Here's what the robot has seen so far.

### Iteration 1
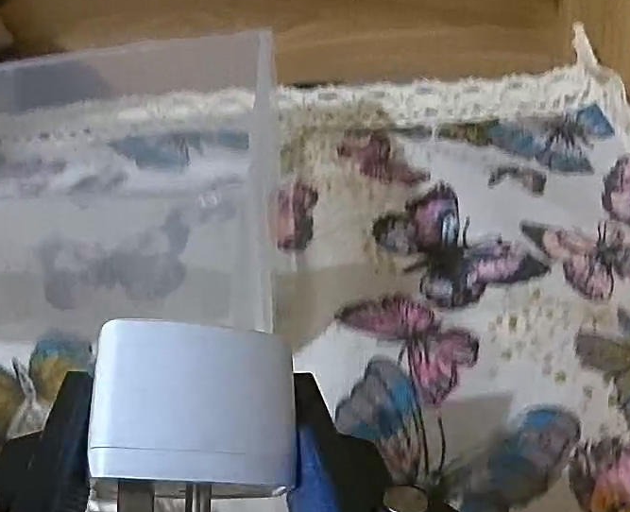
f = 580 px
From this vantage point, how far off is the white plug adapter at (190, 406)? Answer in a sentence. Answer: That's 9.2 centimetres.
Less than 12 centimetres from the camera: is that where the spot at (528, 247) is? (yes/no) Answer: No.
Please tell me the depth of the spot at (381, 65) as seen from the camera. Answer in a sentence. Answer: That's 43.2 centimetres.

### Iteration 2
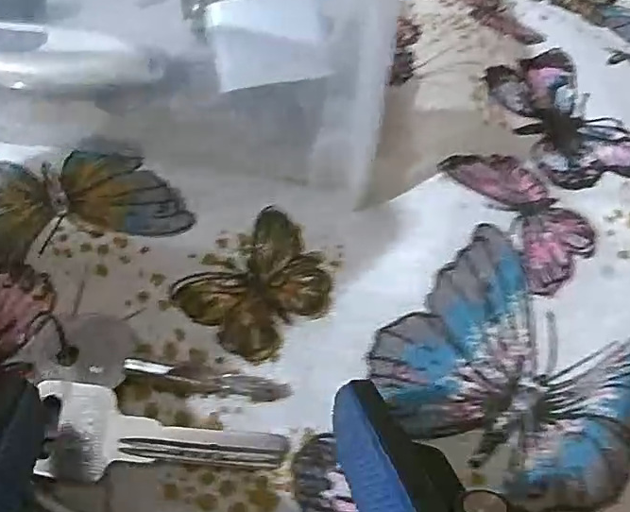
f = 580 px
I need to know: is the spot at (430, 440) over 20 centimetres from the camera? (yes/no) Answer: No.

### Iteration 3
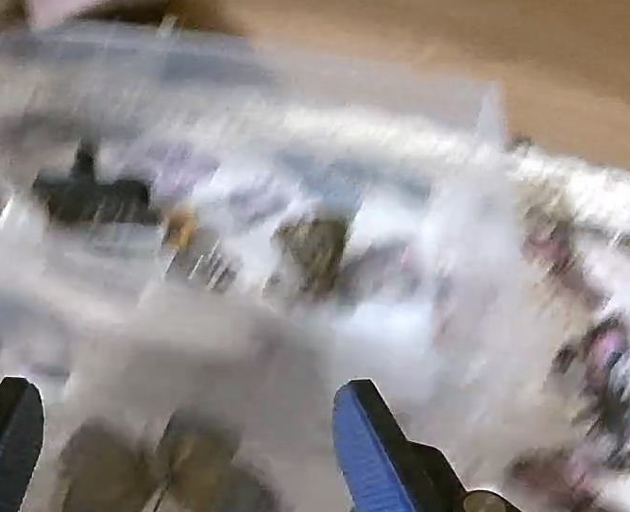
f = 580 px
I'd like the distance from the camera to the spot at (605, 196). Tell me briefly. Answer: Somewhere near 31.9 centimetres.
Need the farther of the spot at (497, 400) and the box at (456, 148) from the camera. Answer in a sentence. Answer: It would be the box at (456, 148).
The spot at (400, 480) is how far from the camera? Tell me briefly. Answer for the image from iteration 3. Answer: Roughly 8.7 centimetres from the viewpoint.
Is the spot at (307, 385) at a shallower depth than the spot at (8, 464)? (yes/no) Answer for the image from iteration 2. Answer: No.
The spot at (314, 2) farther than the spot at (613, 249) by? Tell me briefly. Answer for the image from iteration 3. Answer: Around 6.7 centimetres, I think.
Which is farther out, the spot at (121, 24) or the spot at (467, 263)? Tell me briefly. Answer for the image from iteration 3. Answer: The spot at (121, 24), I'd say.
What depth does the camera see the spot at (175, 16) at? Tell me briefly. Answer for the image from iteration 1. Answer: Maybe 40.1 centimetres.
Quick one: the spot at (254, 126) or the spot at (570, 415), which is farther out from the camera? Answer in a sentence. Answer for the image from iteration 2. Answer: The spot at (254, 126) is more distant.
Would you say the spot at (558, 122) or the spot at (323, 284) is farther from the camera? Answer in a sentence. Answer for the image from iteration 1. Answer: The spot at (558, 122) is further.
